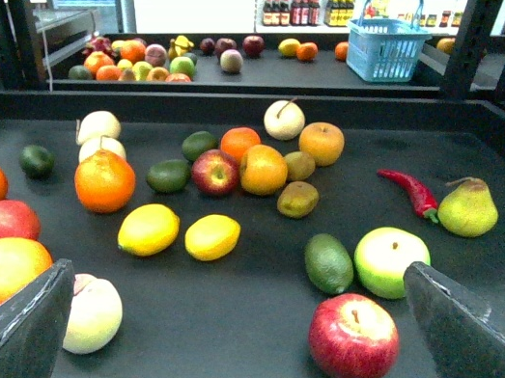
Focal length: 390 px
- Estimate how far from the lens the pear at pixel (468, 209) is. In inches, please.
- Around 22.2 inches
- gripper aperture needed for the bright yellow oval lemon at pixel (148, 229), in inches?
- Around 3.5 inches
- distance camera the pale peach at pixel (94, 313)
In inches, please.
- Around 15.3 inches
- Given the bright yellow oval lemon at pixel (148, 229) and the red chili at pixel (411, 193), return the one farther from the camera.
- The red chili
